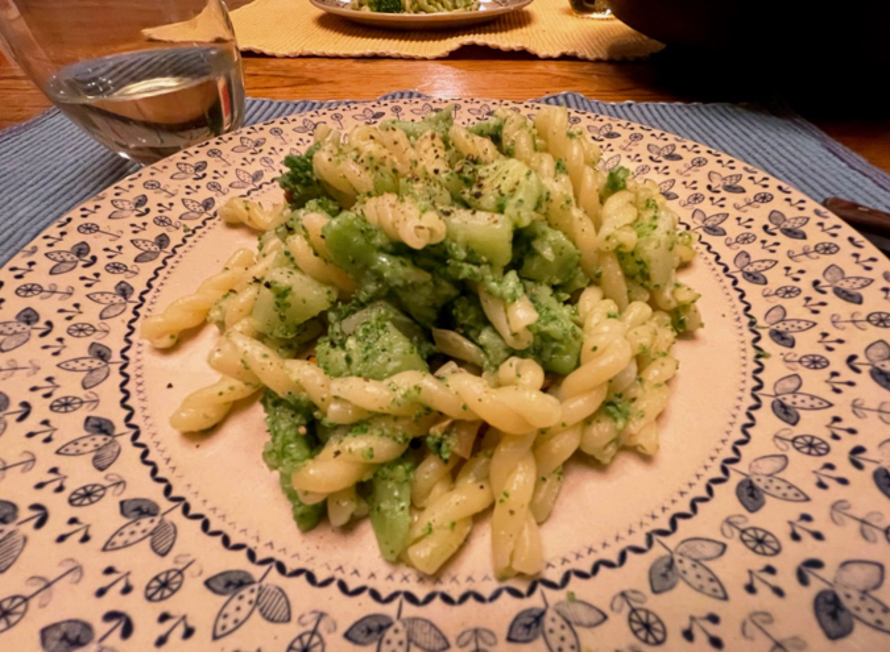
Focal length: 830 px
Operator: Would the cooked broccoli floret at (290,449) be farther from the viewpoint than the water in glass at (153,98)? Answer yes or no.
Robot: No
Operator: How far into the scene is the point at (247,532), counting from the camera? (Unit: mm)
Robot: 198mm
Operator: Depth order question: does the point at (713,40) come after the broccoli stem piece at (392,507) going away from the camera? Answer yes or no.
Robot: Yes
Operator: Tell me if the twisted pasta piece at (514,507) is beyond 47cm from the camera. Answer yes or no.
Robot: No
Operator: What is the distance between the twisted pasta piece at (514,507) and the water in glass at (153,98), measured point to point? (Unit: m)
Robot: 0.273m
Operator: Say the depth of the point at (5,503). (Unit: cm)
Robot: 19.8cm
